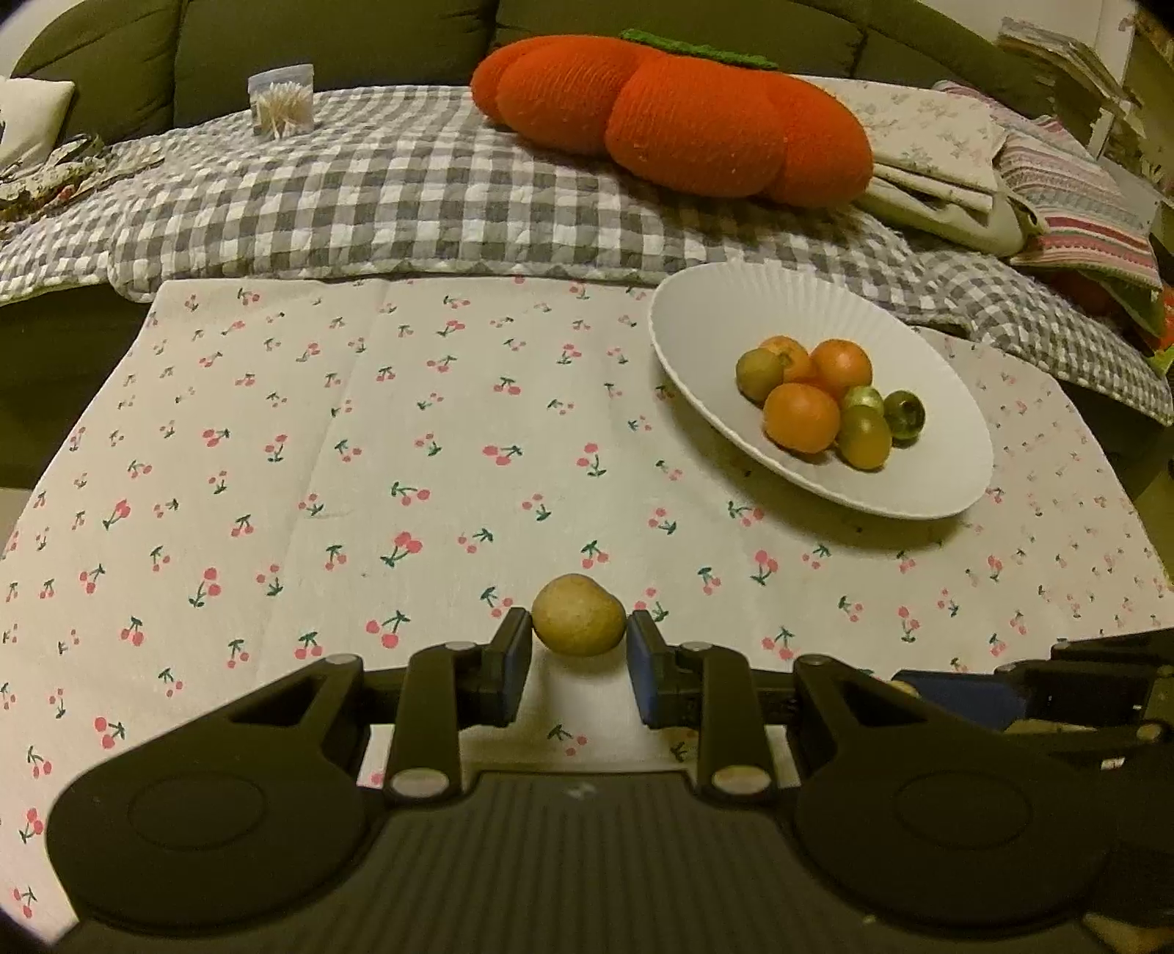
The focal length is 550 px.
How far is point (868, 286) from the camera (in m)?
0.379
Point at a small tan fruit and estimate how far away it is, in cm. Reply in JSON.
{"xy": [578, 615], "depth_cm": 15.0}
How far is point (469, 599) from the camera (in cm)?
20.5
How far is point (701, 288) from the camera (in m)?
0.312
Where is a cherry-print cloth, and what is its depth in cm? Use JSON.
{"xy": [367, 456], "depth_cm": 24.4}
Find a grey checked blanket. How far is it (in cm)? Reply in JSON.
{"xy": [382, 199], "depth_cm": 32.8}
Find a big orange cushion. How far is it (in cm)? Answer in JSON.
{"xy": [683, 118], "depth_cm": 30.1}
